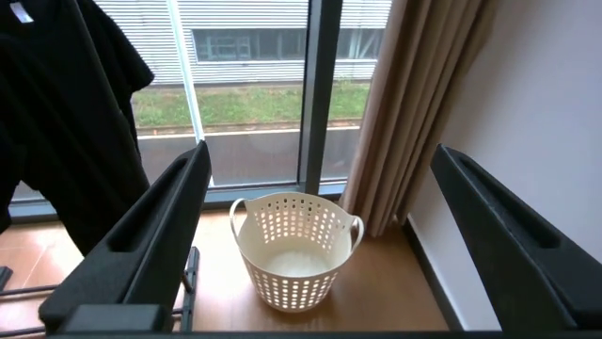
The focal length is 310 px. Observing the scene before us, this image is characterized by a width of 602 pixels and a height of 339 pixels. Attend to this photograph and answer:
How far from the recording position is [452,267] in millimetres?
1218

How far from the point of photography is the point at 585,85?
0.671 m

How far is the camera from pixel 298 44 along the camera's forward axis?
1.206m

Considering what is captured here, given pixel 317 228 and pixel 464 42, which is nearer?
pixel 464 42

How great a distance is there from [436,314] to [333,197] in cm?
68.6

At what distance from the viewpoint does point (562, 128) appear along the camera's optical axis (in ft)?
2.389

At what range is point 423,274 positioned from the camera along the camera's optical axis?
1390 millimetres

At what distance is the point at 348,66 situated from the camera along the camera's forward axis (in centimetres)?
123.4

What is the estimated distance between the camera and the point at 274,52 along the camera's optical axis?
4.002ft

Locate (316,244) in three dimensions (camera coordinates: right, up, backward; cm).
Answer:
(7.2, -31.9, -133.1)

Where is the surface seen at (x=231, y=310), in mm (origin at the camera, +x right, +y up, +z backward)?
(-262, -532, -1162)

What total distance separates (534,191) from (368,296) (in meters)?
0.744

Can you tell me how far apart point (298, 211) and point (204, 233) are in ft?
1.522

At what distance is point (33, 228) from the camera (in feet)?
4.540

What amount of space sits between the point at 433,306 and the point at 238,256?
855 millimetres

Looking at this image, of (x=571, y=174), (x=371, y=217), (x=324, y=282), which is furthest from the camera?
(x=371, y=217)

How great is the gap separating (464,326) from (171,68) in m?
1.529

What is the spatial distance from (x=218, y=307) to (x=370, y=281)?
0.644 metres

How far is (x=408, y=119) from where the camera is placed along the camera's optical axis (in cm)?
100.6

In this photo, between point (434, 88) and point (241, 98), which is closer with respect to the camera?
point (434, 88)

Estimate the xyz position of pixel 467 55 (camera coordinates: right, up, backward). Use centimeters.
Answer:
(52.1, 36.1, -93.6)

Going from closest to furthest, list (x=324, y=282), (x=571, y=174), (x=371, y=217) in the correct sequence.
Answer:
1. (x=571, y=174)
2. (x=324, y=282)
3. (x=371, y=217)

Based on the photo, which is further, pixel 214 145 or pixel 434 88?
pixel 214 145
